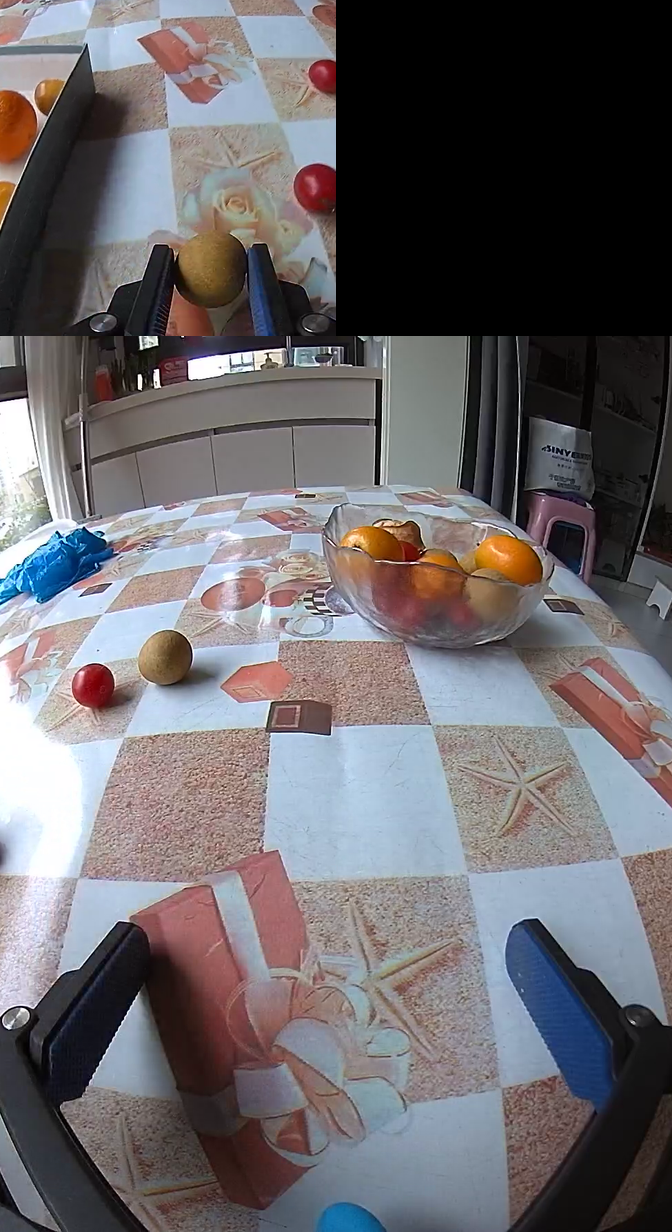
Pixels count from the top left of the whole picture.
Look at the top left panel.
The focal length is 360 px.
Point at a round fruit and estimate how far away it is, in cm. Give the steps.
Pixel: (211, 268)
Endpoints: (175, 269), (246, 269)
Size in the image = 246 − 175 = 71 px
Real size ≈ 2.2 cm
Depth = focal length × real size / size in the image = 360 × 2.2 / 71 = 11.2 cm
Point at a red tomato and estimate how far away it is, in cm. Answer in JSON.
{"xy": [318, 187], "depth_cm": 15.2}
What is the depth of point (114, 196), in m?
0.168
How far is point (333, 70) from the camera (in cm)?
21.3
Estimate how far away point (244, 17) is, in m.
0.287
